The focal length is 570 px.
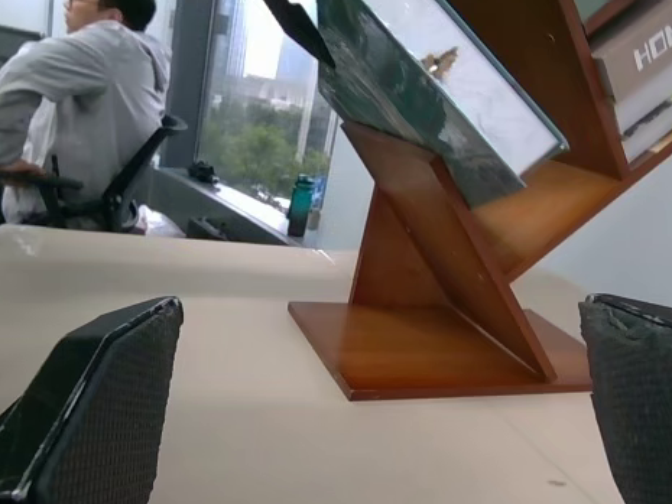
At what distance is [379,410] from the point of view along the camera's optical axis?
393 millimetres

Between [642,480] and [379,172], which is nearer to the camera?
[642,480]

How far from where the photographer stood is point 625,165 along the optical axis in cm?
42.3

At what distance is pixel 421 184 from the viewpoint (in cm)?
41.3

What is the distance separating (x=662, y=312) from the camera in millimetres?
82

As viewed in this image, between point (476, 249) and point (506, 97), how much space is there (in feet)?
0.40

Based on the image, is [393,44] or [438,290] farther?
[438,290]

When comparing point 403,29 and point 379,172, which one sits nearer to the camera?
point 403,29

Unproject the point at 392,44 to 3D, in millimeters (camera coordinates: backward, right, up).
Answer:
(-327, 32, 119)

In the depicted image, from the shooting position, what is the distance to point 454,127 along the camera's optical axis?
32.8cm

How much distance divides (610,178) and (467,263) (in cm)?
12.6

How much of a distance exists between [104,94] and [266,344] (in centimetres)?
103.7

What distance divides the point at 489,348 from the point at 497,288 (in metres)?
0.10

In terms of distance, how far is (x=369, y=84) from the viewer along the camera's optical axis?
39.0cm

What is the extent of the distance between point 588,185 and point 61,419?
0.45 metres

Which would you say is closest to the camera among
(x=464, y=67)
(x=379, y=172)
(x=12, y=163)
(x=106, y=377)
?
(x=106, y=377)

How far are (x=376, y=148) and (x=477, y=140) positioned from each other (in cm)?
14.1

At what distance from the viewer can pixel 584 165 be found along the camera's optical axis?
457mm

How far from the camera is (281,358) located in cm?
44.3

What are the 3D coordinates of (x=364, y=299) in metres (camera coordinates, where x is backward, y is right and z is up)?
(-0.564, 0.029, -0.047)

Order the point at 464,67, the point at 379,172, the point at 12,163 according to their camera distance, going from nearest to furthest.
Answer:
the point at 464,67 < the point at 379,172 < the point at 12,163

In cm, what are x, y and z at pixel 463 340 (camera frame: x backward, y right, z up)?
(-51.1, 11.4, -7.9)

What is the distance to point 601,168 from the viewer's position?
0.44 meters
